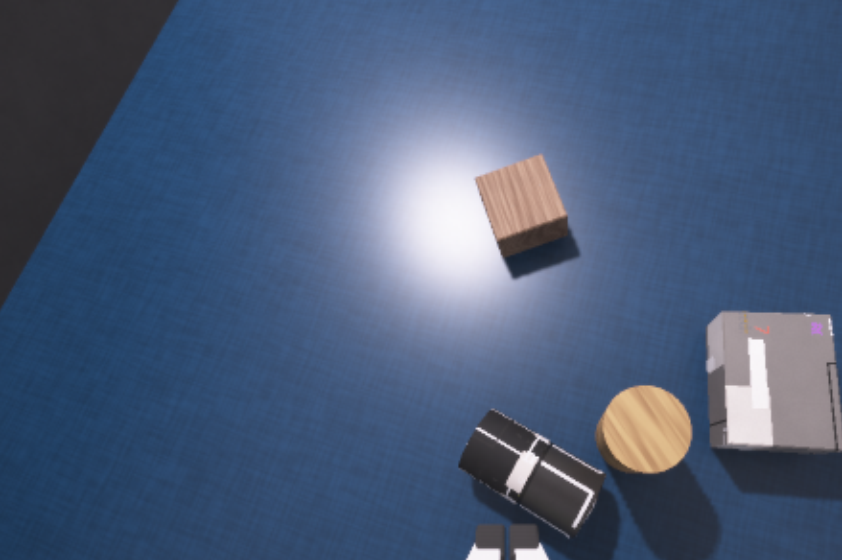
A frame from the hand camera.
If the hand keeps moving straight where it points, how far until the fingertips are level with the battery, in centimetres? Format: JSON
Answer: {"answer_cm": 8.6}
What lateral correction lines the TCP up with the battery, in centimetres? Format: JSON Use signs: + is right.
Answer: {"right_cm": 1.2}
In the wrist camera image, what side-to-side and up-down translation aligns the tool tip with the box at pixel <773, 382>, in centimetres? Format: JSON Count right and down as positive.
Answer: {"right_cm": 11.8, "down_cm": -2.1}
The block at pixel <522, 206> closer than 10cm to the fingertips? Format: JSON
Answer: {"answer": false}
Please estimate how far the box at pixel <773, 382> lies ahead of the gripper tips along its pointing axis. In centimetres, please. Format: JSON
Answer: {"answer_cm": 9.2}
